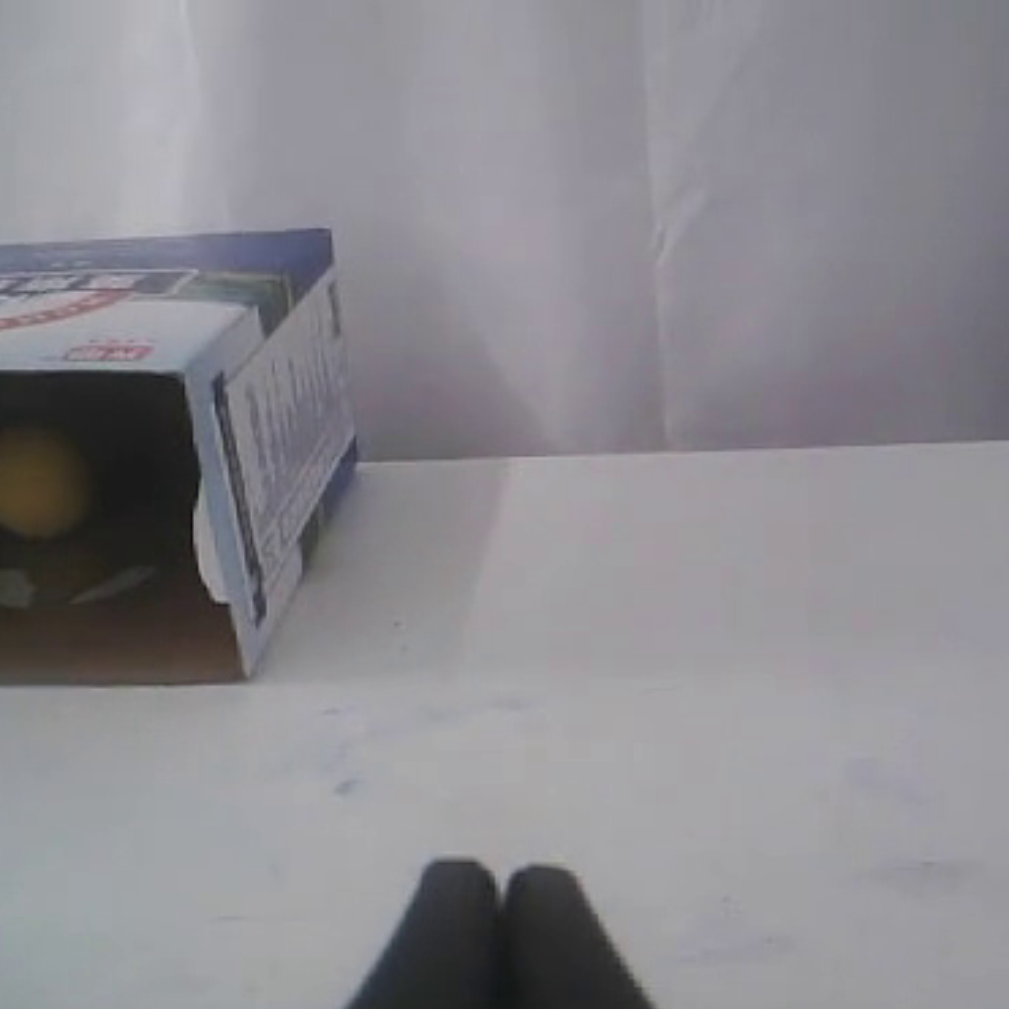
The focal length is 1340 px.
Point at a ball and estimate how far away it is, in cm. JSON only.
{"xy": [33, 477], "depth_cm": 65.4}
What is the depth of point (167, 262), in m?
0.642
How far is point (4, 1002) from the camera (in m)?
0.395
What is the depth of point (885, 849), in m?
0.427
